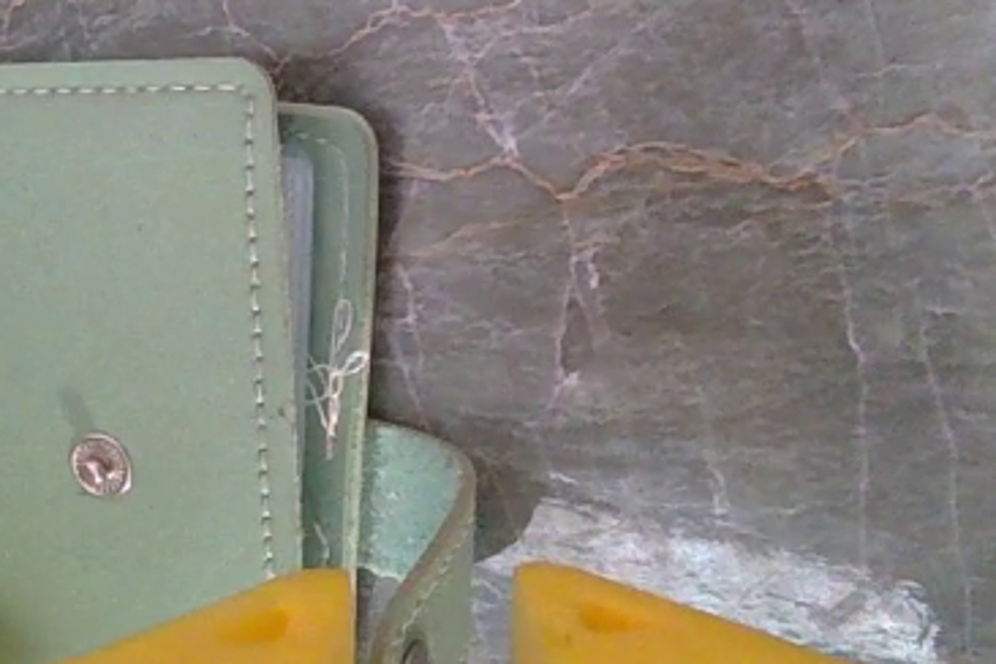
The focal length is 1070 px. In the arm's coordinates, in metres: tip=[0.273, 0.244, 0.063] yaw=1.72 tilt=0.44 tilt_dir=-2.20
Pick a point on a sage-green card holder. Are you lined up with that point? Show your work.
Sage-green card holder: pixel (47, 317)
Spot straight below the gripper: (543, 434)
Offset right in the picture ≈ -0.059 m
Offset up in the picture ≈ 0.015 m
Picture right, in the arm's axes = (cos(yaw), sin(yaw)) = (cos(1.72), sin(1.72)) = (-0.149, 0.989)
Picture up, in the arm's axes = (-sin(yaw), cos(yaw)) = (-0.989, -0.149)
Move = offset right × picture right + offset up × picture up = -0.059 × (-0.149, 0.989) + 0.015 × (-0.989, -0.149) = (-0.006, -0.061) m
Target = tip + move = (0.273, 0.244) + (-0.006, -0.061) = (0.267, 0.183) m
Distance to move = √((-0.006)² + (-0.061)²) = 0.061 m
Lined up (within 0.02 m)? 0.061 ≥ 0.02, so no
